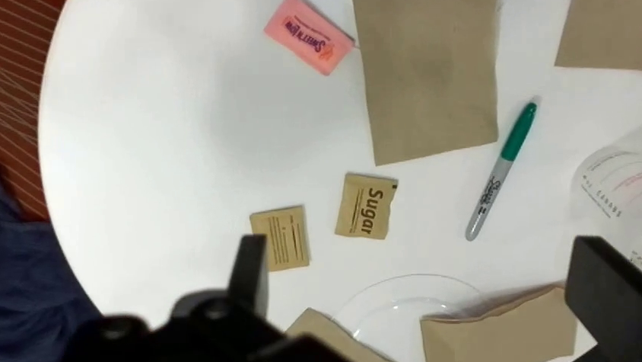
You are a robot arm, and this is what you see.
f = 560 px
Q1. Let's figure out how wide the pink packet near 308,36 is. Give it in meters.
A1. 0.035 meters

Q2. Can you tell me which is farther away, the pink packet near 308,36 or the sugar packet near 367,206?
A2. The sugar packet

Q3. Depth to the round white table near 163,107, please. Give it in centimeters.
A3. 44.1 centimeters

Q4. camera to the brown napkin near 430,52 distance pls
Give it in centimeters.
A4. 43.1 centimeters

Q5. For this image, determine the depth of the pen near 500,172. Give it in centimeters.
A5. 48.2 centimeters

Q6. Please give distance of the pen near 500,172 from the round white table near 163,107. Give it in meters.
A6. 0.287 meters

